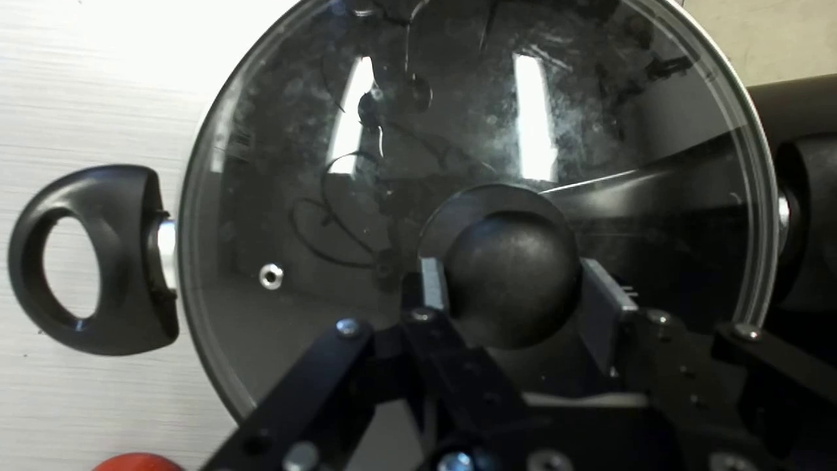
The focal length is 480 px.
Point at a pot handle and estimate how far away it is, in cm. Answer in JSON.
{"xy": [131, 203], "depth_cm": 20.1}
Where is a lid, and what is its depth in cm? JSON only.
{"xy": [307, 223], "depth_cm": 20.2}
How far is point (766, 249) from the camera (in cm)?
21.2
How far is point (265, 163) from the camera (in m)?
0.20
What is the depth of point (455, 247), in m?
0.16
